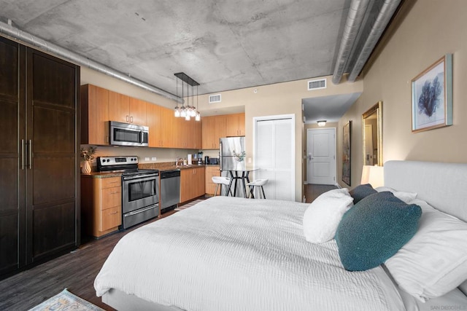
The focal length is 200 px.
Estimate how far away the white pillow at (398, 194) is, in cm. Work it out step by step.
Edges: (374, 188), (416, 197)
Real size ~ 30.9 cm
Apparent size = sqrt((416 - 374)**2 + (197 - 188)**2) = 43 px
Distance from the camera = focal length * real size / apparent size = 200 * 30.9 / 43 = 143.7 cm
